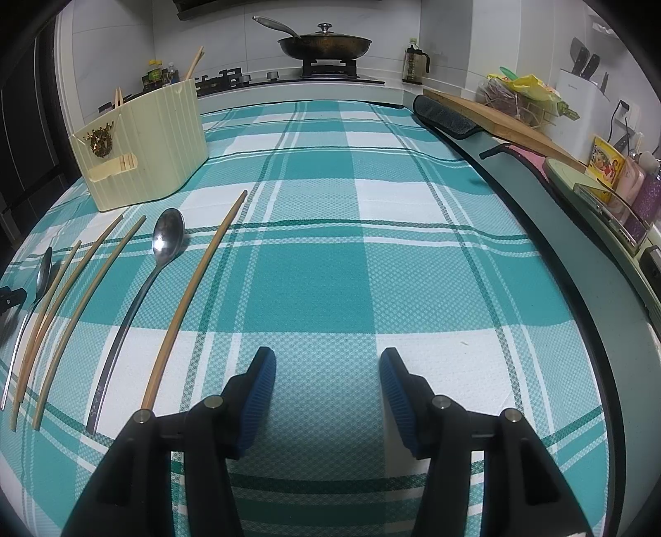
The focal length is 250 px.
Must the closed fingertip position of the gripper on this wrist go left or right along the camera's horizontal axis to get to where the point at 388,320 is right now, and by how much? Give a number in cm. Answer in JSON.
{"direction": "right", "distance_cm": 3.3}

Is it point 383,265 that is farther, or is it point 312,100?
point 312,100

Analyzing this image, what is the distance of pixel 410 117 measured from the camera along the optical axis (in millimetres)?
449

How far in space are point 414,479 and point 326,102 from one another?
0.674 metres

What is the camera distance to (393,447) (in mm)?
94

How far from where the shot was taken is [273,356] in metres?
0.116

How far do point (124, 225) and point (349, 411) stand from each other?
0.278 m

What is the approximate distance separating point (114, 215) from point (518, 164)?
459 millimetres

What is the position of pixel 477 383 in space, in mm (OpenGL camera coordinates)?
(79, -51, -109)

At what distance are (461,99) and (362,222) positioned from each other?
425 millimetres

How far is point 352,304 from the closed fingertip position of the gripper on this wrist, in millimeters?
32

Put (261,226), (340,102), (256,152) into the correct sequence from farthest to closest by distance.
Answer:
(340,102) → (256,152) → (261,226)

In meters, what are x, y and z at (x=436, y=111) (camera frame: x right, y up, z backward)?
(0.196, 0.311, -0.343)

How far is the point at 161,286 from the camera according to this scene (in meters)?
0.152

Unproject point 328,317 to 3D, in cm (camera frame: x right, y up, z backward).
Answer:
(0.1, -1.7, -13.8)

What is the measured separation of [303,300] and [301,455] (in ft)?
0.275

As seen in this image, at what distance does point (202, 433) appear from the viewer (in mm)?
59

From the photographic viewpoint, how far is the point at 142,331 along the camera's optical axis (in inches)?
5.05

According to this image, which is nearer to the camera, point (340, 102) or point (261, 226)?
point (261, 226)

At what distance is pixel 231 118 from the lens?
1.489ft

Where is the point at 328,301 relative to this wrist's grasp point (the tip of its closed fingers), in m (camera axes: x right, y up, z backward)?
(0.000, 0.028, -0.015)

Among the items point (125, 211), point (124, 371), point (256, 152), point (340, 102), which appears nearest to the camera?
point (124, 371)

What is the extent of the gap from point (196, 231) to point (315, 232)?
0.101 meters

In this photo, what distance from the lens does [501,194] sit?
0.760 ft

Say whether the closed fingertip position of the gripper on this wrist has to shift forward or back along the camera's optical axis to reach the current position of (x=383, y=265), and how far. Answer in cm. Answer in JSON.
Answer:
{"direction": "forward", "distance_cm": 3.3}

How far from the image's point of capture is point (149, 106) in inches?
6.04

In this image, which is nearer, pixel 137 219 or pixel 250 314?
pixel 250 314
